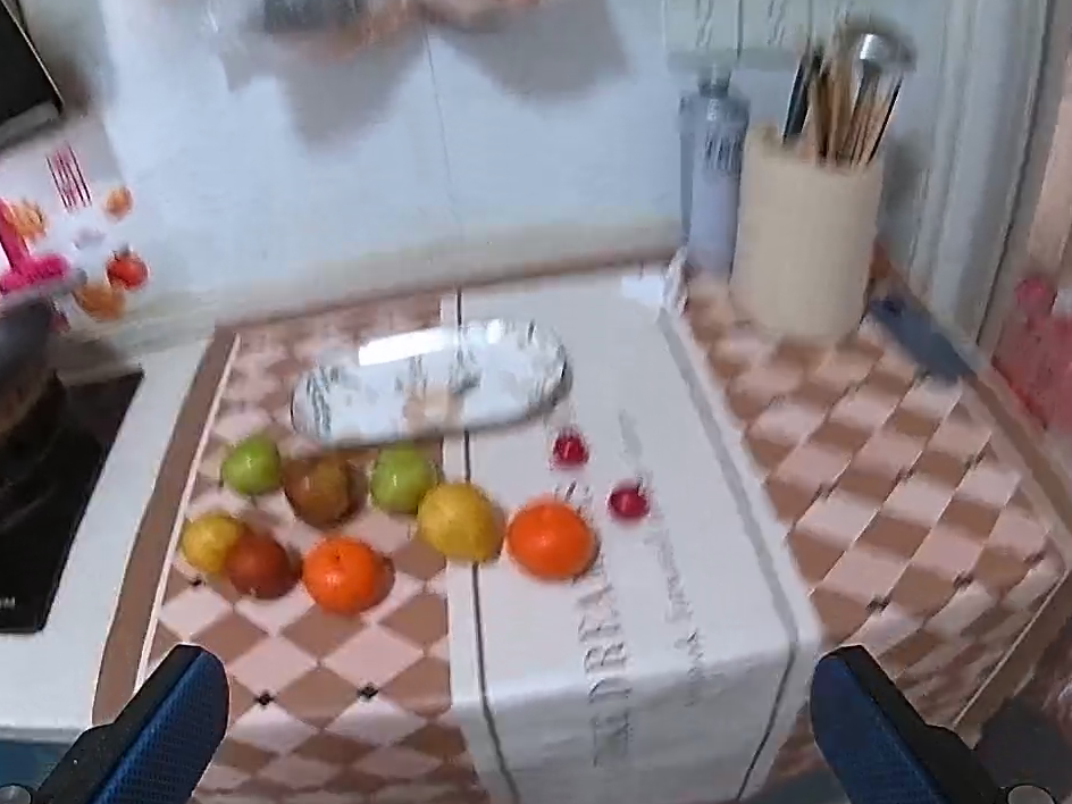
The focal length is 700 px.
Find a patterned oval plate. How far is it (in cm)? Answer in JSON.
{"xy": [451, 378], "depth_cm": 72.7}
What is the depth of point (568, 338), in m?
0.770
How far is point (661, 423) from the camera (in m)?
0.658
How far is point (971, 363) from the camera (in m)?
0.665
